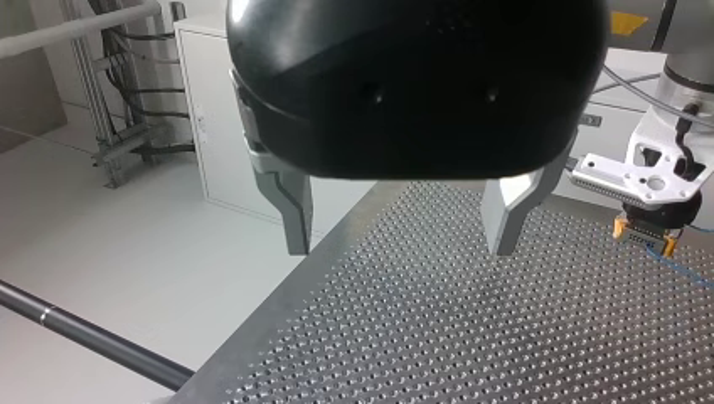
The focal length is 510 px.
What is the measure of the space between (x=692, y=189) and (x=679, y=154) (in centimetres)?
3.3

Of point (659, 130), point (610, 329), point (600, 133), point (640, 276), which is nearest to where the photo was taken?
point (659, 130)

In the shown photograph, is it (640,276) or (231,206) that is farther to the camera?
(231,206)

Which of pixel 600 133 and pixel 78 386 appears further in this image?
pixel 78 386

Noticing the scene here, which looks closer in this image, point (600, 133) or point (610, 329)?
point (610, 329)

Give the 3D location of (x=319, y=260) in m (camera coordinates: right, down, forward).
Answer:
(-0.065, 0.063, 0.760)

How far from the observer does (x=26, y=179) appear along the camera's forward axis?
2.270 meters

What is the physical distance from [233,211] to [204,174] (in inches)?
7.38

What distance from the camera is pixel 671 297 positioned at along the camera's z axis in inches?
28.29

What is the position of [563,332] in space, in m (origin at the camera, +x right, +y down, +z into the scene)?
(0.256, 0.146, 0.656)

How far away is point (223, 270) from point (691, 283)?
142.9 centimetres

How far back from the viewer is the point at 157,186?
88.40 inches

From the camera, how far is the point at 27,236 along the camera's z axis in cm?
193.0

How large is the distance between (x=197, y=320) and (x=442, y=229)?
1039mm

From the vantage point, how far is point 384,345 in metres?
0.625

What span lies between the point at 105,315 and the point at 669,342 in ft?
5.022

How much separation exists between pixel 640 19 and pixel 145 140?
2241 millimetres

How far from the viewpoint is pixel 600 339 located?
0.649 meters

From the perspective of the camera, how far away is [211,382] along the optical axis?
1.878ft

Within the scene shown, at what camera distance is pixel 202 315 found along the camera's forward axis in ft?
5.292

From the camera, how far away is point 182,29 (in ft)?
5.548

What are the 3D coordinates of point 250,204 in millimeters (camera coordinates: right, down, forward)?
(-444, -53, 2016)

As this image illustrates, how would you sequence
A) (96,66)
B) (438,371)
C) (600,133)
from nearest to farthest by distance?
(438,371) < (600,133) < (96,66)
